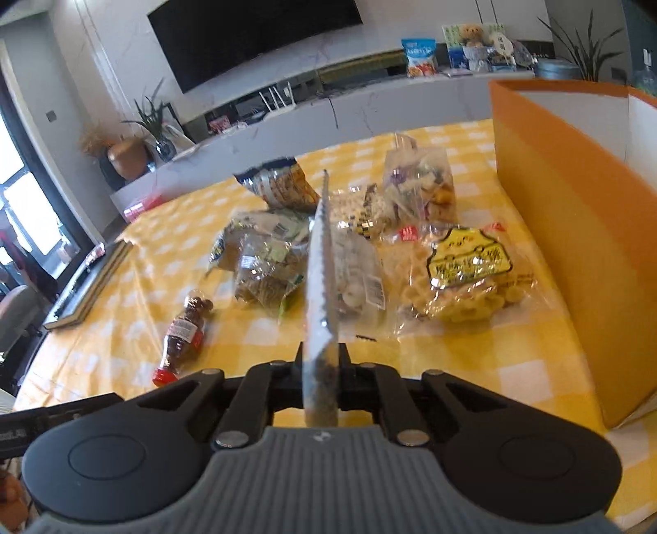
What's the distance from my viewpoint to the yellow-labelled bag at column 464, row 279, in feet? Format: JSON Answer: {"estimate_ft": 0.6}
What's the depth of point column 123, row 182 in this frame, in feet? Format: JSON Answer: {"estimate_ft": 6.7}
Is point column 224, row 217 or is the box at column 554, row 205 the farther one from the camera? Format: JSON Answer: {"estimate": "point column 224, row 217"}
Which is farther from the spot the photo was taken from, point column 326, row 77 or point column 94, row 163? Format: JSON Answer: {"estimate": "point column 94, row 163"}
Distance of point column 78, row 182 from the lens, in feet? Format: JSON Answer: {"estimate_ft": 6.1}
